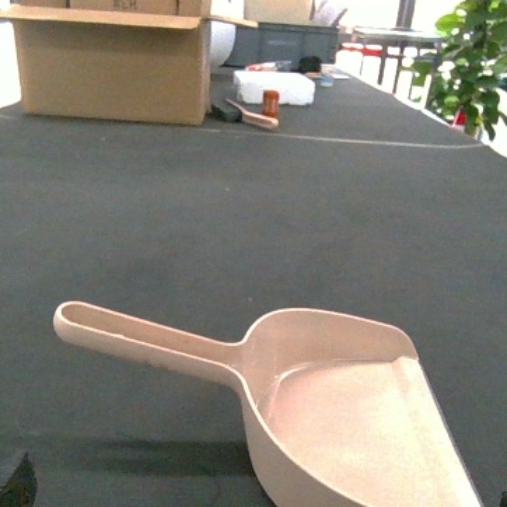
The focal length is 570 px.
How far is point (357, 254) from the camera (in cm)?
76.2
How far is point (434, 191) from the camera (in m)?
1.032
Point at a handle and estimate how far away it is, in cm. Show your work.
Location: (91, 327)
Endpoints: (55, 318), (228, 363)
Apparent size = √((228 − 55)² + (363 − 318)²) = 179 px
True size ≈ 11.9 cm
Depth = focal length × true size ÷ apparent size = 570 × 11.9 ÷ 179 = 37.9 cm
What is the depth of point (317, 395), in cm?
45.6
